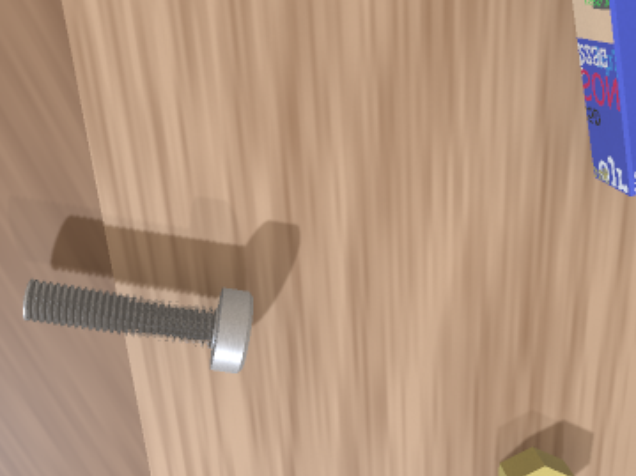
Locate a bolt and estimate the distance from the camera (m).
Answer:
[149, 319], 0.192 m

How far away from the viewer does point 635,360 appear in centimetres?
23.0

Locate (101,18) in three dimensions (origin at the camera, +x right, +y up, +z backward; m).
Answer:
(-0.054, 0.054, -0.182)

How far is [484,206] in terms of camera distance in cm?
21.0

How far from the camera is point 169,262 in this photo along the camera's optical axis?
204mm

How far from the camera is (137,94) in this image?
0.189 m

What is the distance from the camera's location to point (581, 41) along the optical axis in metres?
0.195

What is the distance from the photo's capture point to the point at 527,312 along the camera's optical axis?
221mm

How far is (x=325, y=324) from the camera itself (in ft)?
0.708

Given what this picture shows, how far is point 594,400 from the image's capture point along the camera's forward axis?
234 millimetres
